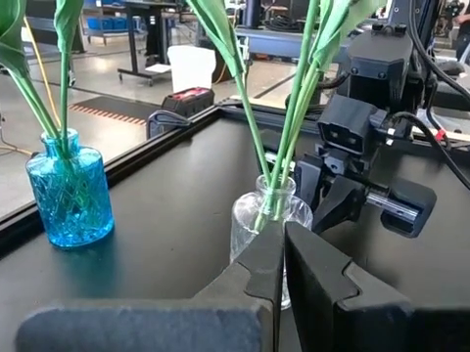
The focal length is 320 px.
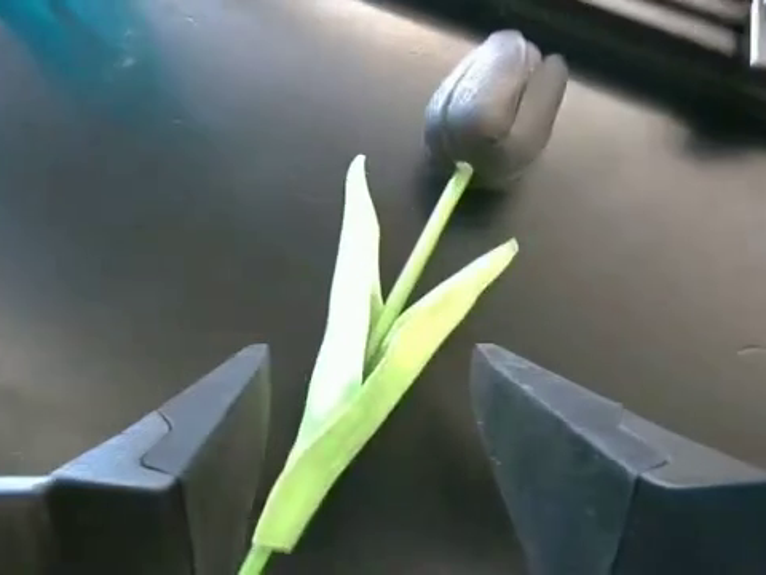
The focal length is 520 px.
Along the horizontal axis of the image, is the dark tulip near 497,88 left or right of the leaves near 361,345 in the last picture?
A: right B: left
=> A
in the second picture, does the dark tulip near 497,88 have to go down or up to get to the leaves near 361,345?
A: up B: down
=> B
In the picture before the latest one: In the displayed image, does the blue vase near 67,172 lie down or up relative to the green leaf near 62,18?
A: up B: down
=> B
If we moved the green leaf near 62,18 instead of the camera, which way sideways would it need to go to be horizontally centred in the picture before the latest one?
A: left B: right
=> B
